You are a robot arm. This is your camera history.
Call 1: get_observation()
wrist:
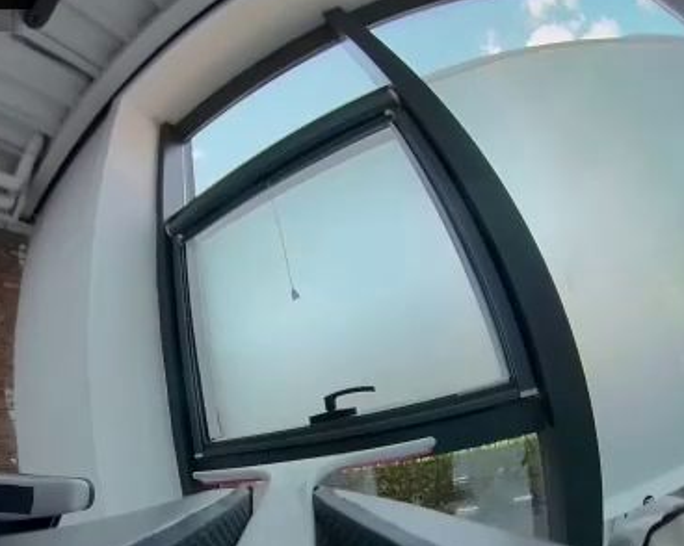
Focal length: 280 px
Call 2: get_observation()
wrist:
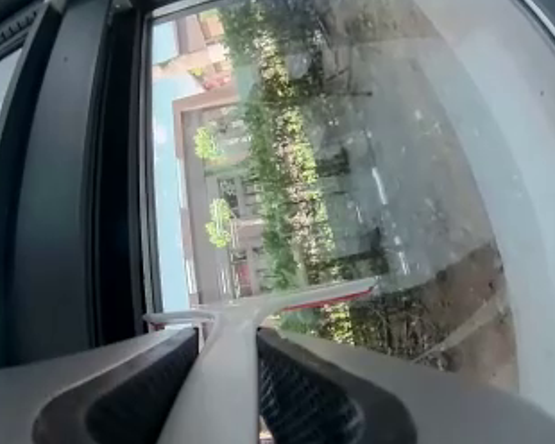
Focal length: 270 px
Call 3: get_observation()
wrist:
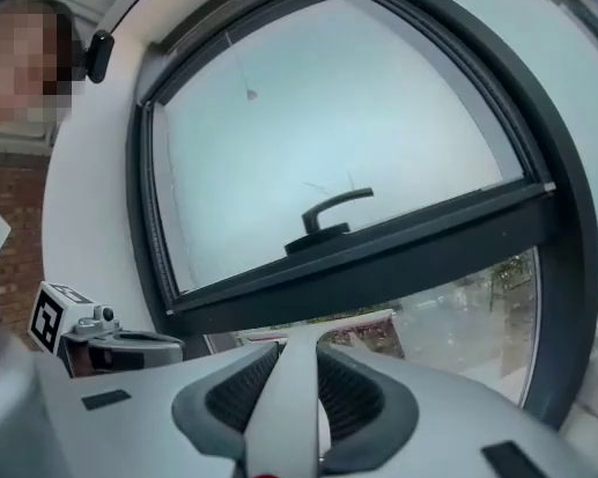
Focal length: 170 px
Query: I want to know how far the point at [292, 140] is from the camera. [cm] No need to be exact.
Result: 32cm
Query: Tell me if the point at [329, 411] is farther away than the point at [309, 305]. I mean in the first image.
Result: no
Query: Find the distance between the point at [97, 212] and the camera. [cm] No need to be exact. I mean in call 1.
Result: 73cm
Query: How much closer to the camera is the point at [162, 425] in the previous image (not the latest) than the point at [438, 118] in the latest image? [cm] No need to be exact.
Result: 14cm
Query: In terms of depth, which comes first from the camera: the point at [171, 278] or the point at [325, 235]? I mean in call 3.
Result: the point at [325, 235]
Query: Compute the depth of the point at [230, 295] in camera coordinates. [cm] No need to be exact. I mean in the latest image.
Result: 30cm
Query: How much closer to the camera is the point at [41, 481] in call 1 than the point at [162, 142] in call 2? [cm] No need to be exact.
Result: 18cm
